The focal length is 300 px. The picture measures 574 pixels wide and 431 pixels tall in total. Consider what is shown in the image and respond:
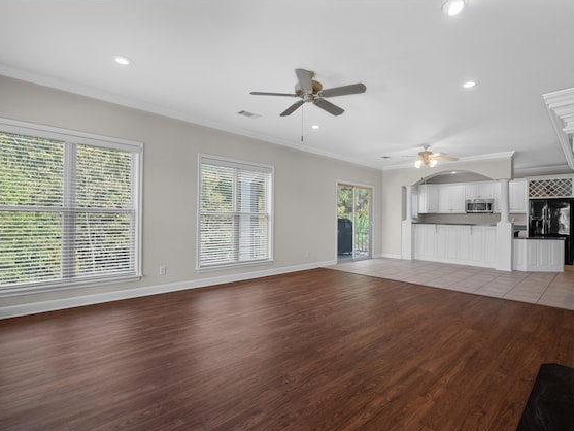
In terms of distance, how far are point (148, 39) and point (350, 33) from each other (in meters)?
1.80

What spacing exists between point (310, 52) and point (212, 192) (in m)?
3.03

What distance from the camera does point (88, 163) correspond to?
13.2ft

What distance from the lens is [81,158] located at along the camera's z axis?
398 centimetres

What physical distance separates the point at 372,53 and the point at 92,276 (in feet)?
13.8

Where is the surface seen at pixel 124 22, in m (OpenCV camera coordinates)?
(-1.33, -1.59, 2.56)

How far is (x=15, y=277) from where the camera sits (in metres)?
3.54

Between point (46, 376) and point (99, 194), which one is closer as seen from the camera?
point (46, 376)

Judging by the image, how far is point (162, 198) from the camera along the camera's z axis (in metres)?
4.64

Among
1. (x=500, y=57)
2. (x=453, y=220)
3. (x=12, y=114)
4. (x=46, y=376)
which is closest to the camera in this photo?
(x=46, y=376)

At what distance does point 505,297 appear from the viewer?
436 centimetres

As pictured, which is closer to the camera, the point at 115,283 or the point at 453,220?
the point at 115,283

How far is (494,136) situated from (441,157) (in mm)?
965

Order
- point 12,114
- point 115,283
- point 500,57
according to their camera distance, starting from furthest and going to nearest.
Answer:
point 115,283 > point 12,114 > point 500,57

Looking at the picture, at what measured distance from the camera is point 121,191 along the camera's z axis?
169 inches

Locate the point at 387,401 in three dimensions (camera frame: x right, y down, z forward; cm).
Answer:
(65, 119, 191)

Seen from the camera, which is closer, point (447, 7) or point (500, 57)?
point (447, 7)

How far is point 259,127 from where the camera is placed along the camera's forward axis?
17.6ft

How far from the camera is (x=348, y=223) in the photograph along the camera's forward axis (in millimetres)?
8194

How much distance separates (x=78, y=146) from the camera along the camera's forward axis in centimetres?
396

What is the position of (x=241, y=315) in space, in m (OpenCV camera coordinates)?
(-0.53, 1.19, 3.65)

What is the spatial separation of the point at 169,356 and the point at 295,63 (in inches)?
117

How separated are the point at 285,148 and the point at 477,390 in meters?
5.23
